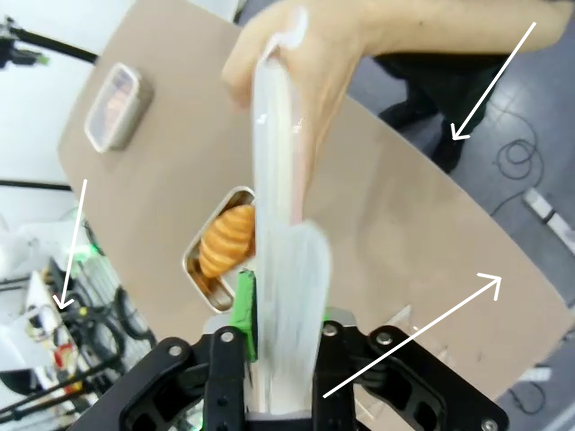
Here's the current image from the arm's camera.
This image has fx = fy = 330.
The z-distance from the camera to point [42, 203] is 1.586 metres.
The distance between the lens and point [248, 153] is 0.536 metres.
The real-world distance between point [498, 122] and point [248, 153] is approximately 1.096 metres.
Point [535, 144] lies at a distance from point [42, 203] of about 2.539 metres.
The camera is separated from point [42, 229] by 0.779 metres.
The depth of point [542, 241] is 1.011 metres.
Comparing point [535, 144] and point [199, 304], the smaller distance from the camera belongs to point [199, 304].
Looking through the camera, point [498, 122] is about 1.082 metres away.
